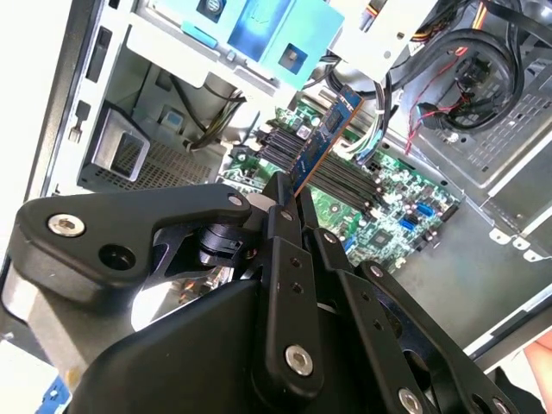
The ram located at 321,142 is at a depth of 145 mm.
From the viewpoint of this photo, pixel 466,30 is 221 mm away.
Seen from the camera, pixel 290,273 lies at a depth of 86 mm.
